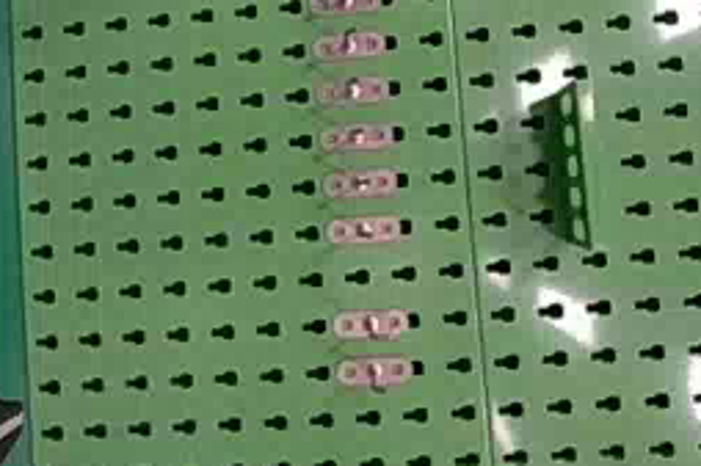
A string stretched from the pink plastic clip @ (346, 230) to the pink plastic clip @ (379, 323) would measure 10.5 cm.
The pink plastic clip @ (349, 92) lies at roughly 65.0 cm from the camera.
